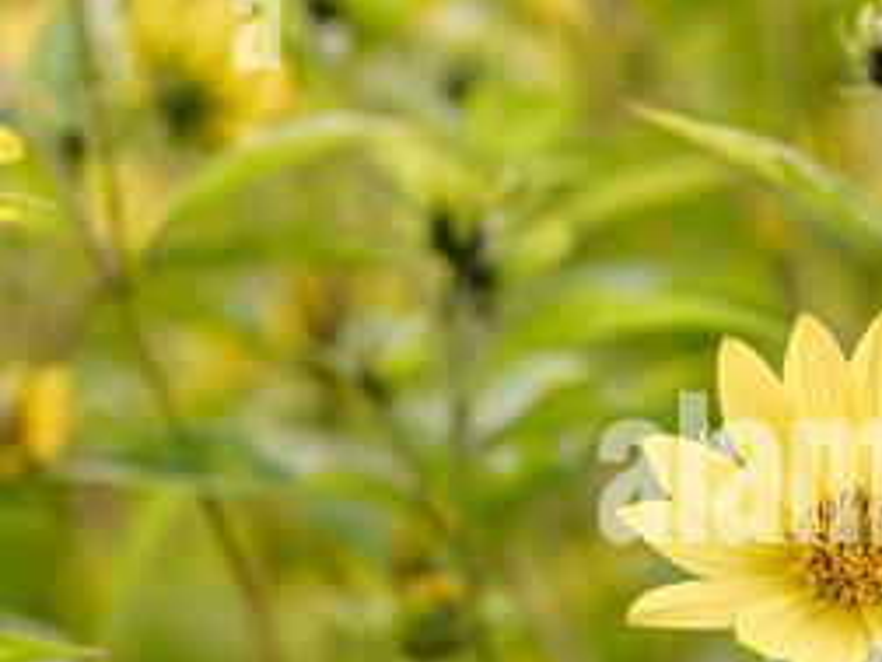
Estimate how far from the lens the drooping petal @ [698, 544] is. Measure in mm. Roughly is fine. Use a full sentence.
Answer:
The distance from the camera to the drooping petal @ [698, 544] comes out to 576 millimeters.
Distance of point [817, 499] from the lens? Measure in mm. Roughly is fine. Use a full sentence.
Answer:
Point [817, 499] sits 587 millimeters from the camera.
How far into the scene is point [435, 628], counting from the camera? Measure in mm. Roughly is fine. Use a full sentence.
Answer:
The depth at point [435, 628] is 766 millimeters.
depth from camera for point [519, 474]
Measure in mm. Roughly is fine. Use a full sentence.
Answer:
The distance from the camera to point [519, 474] is 801 millimeters.
